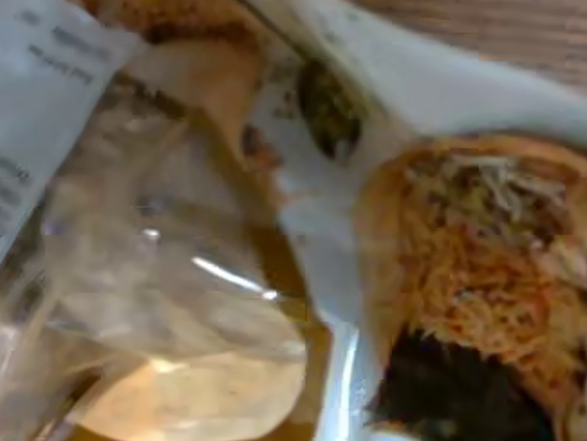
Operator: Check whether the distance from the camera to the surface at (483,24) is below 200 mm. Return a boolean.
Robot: True
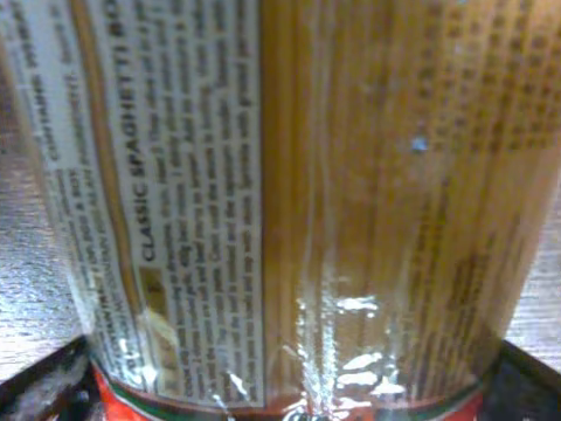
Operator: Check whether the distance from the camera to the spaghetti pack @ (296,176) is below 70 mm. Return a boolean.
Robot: True
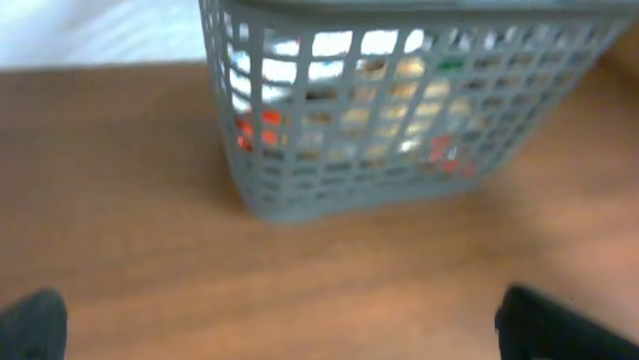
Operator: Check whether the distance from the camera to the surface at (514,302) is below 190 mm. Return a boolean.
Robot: True
